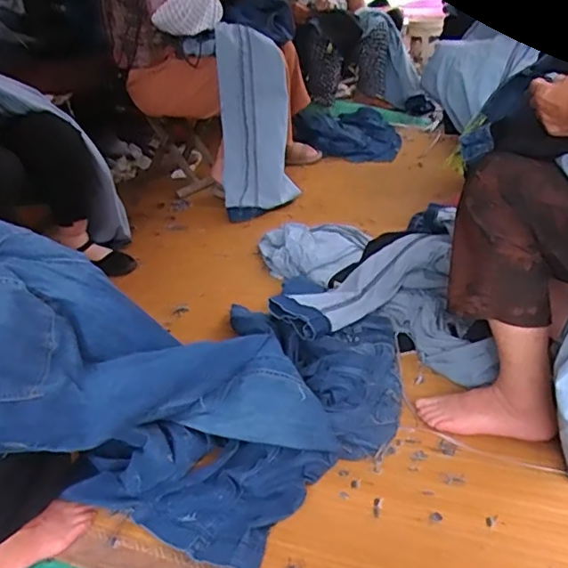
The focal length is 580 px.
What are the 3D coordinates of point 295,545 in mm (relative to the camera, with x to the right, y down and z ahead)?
(15, 360, 795)

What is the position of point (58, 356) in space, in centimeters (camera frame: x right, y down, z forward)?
(-28.4, 9.1, 72.6)

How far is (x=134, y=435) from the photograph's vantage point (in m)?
0.768

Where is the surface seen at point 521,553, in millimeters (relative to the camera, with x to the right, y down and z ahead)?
(314, 356, 763)

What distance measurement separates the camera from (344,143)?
214.4cm

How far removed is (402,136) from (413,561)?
1696 mm

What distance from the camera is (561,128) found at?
75.8 cm

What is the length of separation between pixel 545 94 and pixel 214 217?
3.759 feet

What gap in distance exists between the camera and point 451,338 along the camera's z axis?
1.073 meters

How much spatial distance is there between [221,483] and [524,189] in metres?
0.612

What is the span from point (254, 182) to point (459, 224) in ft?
3.150

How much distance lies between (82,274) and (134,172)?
1464 millimetres

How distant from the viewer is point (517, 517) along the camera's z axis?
0.800m

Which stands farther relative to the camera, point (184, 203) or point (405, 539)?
point (184, 203)

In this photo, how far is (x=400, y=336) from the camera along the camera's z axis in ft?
3.765

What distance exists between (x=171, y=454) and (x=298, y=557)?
0.738ft

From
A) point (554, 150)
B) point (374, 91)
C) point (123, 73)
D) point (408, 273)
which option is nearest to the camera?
point (554, 150)

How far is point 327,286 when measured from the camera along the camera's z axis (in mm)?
1301

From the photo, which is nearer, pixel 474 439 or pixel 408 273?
pixel 474 439

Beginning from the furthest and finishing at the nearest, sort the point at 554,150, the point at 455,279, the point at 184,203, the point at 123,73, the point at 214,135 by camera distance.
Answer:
1. the point at 214,135
2. the point at 184,203
3. the point at 123,73
4. the point at 455,279
5. the point at 554,150

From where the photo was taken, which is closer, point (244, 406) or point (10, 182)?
point (244, 406)

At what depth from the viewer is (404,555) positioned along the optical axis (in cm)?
78.8

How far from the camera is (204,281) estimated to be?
1.467 meters
